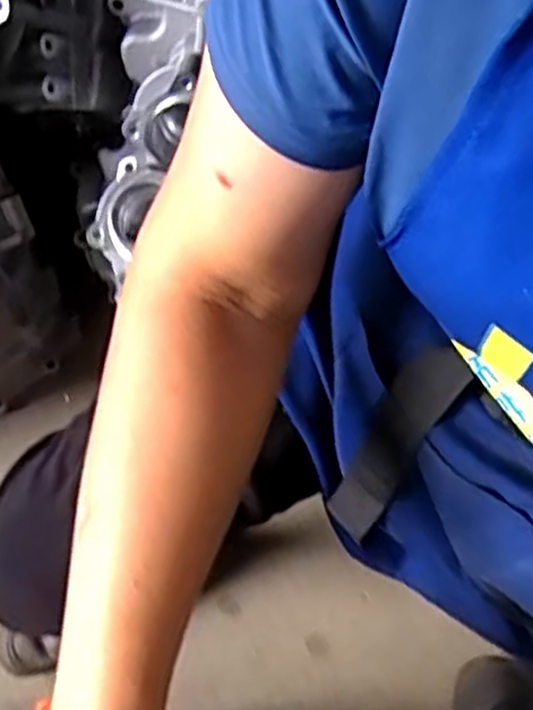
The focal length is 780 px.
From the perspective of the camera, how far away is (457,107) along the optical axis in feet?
0.761

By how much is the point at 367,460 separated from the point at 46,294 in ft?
1.831

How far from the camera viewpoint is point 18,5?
2.279 feet

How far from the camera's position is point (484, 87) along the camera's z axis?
22.2 cm

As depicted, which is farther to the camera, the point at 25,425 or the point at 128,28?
the point at 25,425

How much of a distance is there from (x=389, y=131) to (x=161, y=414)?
149 millimetres

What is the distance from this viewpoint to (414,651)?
93.2 cm

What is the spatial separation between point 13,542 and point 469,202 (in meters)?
0.349

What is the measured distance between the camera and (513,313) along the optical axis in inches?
10.59

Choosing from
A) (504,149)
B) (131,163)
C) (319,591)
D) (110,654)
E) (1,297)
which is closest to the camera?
(504,149)

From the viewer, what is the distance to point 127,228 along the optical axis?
0.740 metres

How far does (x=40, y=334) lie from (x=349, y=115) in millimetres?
718

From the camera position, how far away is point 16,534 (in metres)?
0.476

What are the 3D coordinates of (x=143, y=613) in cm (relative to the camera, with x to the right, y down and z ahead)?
(-5.0, 10.4, 33.0)

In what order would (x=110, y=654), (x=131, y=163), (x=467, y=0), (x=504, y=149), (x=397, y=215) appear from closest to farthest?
(x=467, y=0) < (x=504, y=149) < (x=397, y=215) < (x=110, y=654) < (x=131, y=163)

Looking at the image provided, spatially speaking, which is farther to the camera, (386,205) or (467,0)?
(386,205)

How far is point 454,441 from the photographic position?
0.386m

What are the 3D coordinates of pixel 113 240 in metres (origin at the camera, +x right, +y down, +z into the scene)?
(-0.144, -0.109, 0.732)

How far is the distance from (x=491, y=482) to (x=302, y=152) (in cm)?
19.7

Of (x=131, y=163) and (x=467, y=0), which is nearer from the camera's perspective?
(x=467, y=0)

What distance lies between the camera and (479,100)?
22.6 cm

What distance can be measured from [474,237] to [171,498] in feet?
0.540

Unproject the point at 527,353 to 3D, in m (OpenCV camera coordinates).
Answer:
(0.093, -0.001, 0.276)
